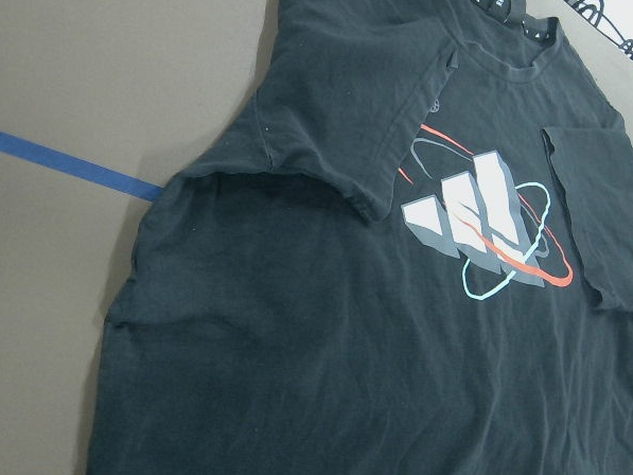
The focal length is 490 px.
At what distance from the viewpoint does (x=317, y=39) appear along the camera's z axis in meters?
0.335

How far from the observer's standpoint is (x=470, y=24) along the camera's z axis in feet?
1.541

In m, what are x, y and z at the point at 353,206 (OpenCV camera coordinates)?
(0.025, -0.021, 0.336)

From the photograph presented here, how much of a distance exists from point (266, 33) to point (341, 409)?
25.4 centimetres

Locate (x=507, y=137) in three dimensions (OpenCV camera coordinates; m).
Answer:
(0.178, -0.093, 0.462)

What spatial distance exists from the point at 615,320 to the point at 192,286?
441 mm

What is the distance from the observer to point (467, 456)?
0.349 metres

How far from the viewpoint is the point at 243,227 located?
0.975 ft

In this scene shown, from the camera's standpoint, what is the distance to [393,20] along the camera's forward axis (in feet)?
1.334

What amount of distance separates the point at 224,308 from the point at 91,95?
0.451 ft

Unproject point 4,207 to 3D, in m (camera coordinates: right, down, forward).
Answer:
(-0.150, -0.015, 0.234)

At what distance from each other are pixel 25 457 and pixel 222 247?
13.8 cm

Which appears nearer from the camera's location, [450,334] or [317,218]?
[317,218]

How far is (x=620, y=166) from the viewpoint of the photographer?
553 millimetres

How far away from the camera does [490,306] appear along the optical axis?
0.398 meters

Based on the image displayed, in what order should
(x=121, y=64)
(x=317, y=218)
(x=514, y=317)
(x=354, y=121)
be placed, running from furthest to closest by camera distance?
(x=514, y=317)
(x=354, y=121)
(x=317, y=218)
(x=121, y=64)

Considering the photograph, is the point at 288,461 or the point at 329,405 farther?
the point at 329,405

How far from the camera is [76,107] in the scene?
26.1cm

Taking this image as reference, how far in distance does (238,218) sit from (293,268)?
0.046 m

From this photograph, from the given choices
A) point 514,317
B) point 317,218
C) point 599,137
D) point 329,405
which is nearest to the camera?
point 329,405

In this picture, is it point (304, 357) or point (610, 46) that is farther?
point (610, 46)

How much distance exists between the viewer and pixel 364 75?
36.3 centimetres

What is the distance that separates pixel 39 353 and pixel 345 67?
261 mm
